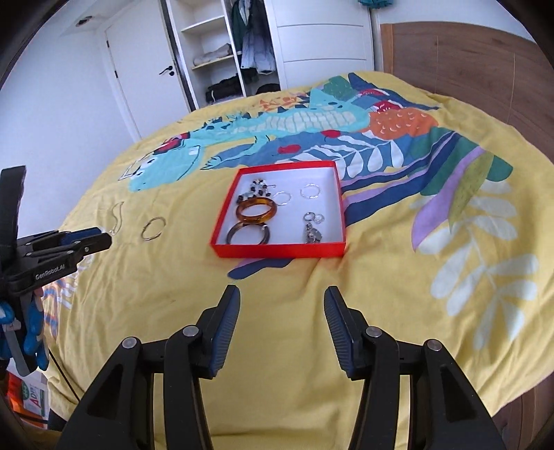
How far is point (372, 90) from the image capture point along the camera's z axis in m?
0.673

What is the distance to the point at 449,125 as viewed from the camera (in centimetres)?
34.8

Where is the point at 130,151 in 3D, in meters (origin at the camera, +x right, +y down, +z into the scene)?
(-0.914, -0.509, 0.974)

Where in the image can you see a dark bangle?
(247,234)

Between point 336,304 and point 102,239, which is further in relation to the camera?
point 102,239

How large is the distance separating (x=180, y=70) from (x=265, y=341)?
2238 mm

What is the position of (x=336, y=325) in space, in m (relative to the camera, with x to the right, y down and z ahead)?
(0.025, 0.041, 0.091)

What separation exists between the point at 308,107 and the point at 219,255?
74.7 cm

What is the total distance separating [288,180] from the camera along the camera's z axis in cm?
43.9

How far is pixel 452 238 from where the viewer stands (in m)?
0.256

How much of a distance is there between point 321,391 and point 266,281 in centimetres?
16.6

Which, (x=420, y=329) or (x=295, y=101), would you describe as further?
(x=295, y=101)

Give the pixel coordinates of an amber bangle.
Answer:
[256,210]

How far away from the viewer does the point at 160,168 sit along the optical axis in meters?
0.643

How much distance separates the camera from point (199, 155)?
0.627 meters

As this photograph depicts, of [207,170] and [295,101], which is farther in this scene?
[295,101]

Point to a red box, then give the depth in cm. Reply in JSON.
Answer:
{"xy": [277, 250], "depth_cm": 30.6}

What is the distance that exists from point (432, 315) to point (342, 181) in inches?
11.64

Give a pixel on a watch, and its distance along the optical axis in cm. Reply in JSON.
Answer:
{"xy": [312, 234], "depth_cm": 33.5}

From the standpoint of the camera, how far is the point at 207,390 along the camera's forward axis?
20.2cm

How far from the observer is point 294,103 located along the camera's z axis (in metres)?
0.832

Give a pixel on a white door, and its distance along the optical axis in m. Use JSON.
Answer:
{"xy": [138, 86], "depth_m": 1.436}

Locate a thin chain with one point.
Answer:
(117,216)
